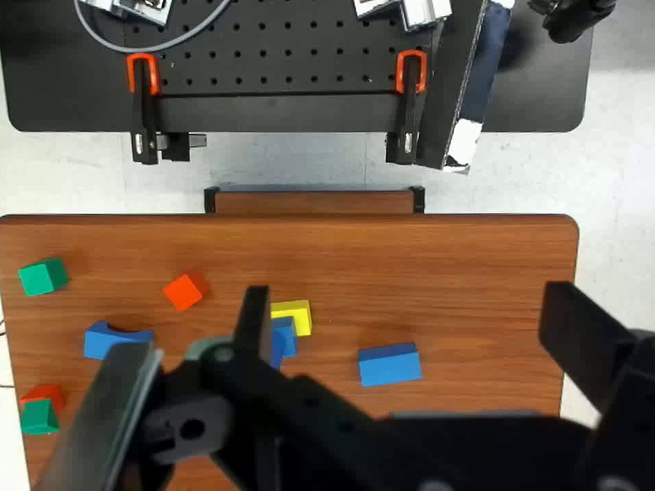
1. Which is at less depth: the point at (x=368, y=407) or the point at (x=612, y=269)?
Looks like the point at (x=368, y=407).
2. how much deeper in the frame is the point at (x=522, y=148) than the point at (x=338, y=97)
Around 70 cm, I think.
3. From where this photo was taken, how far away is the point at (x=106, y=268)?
Looks like 52 cm.
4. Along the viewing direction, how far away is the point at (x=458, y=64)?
Roughly 47 cm.
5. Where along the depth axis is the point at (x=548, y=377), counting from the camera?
About 52 cm from the camera.
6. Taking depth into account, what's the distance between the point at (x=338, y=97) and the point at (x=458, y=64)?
I get 12 cm.
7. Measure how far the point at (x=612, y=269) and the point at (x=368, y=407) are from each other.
That's roughly 99 cm.
